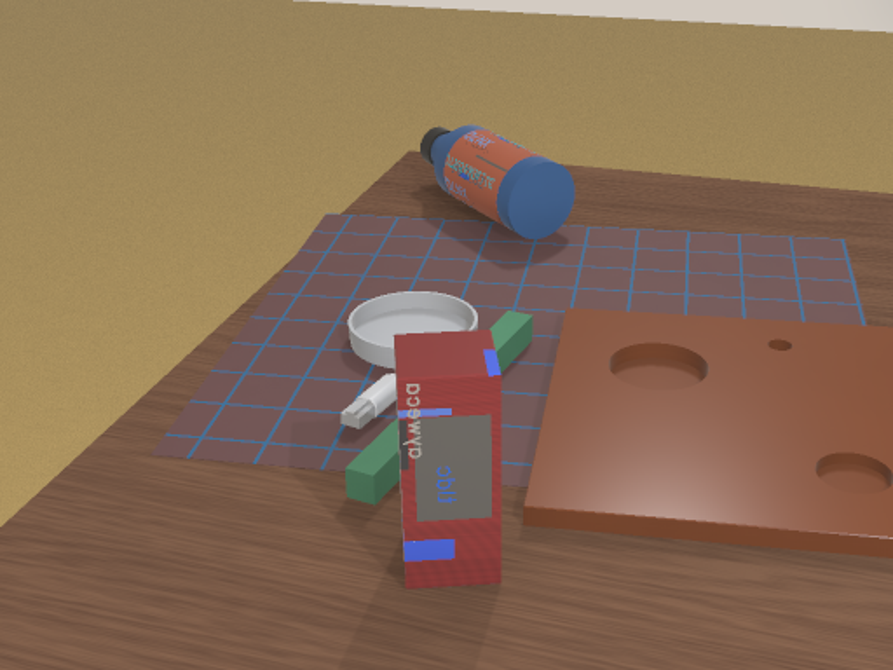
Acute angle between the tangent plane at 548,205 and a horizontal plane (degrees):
90
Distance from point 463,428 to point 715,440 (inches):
6.8
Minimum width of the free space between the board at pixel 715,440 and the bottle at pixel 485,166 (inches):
4.9
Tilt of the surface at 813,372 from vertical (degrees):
90
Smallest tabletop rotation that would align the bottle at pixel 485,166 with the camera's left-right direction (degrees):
59
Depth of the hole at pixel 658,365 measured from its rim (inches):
0.4
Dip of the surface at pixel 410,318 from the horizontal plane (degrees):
0
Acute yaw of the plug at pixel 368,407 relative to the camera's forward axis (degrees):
30
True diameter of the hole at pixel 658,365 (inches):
2.1
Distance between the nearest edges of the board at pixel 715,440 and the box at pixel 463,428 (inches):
0.6
